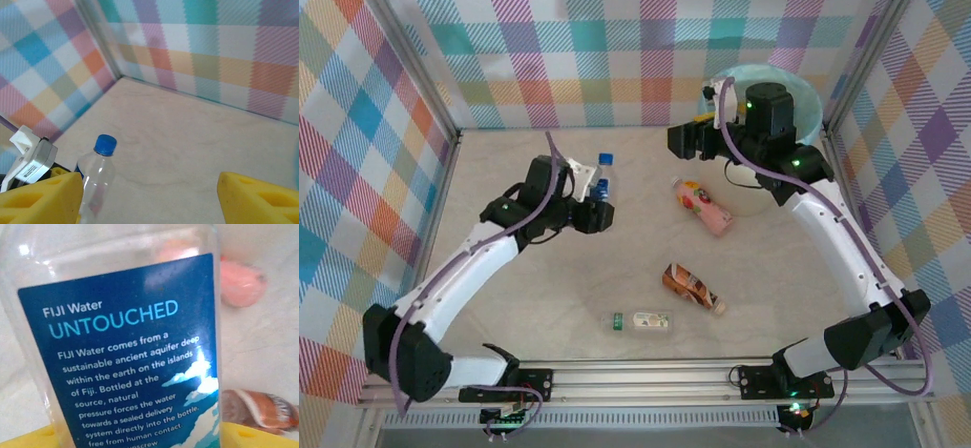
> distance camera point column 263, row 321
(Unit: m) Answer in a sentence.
Along the camera's viewing axis, point column 263, row 321 is 0.41 meters out.
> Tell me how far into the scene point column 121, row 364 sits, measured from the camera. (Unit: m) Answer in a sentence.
Relative to the camera, point column 121, row 364 sits at a depth of 0.05 meters.
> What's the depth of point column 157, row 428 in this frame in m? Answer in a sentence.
Measured from the camera, point column 157, row 428 is 0.06 meters away.
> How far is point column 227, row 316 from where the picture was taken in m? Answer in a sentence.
Judging by eye, point column 227, row 316 is 0.39 meters from the camera.
